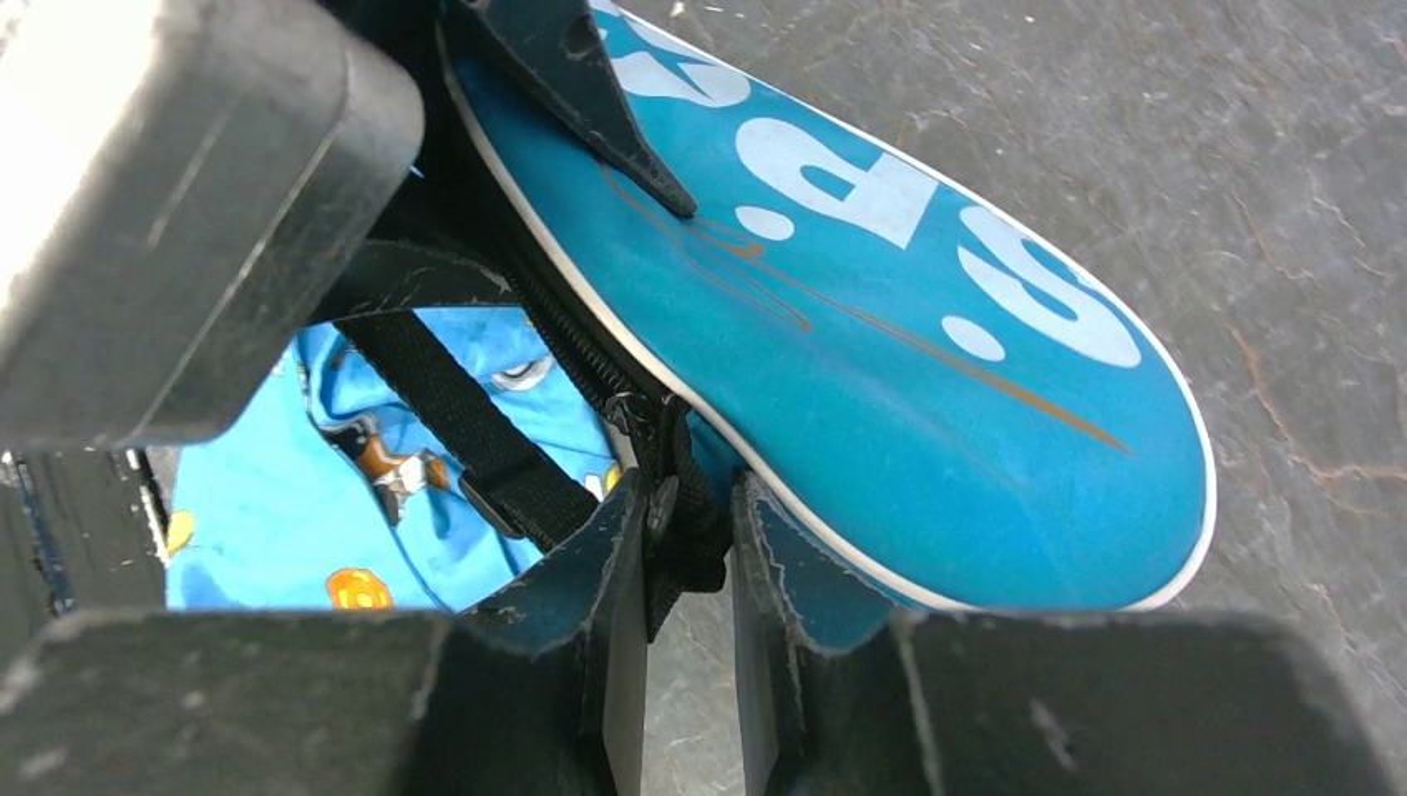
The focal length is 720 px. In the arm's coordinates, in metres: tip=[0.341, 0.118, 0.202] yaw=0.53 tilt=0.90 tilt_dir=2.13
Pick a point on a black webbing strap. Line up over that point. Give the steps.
Black webbing strap: at (535, 504)
Going straight down, the gripper lands at: (692, 480)
Offset right in the image ~ -0.034 m
Offset up in the image ~ -0.005 m
Image right, in the arm's axes = (cos(yaw), sin(yaw)) = (cos(0.53), sin(0.53)) = (0.863, 0.506)
Image up, in the arm's axes = (-sin(yaw), cos(yaw)) = (-0.506, 0.863)
Move = offset right * image right + offset up * image up = -0.034 * (0.863, 0.506) + (-0.005) * (-0.506, 0.863) = (-0.027, -0.022) m
Target = tip + move = (0.341, 0.118) + (-0.027, -0.022) = (0.314, 0.096) m
Length of the move = sqrt((-0.027)**2 + (-0.022)**2) = 0.035 m
Lined up already (within 0.02 m)? 0.035 >= 0.02, so no
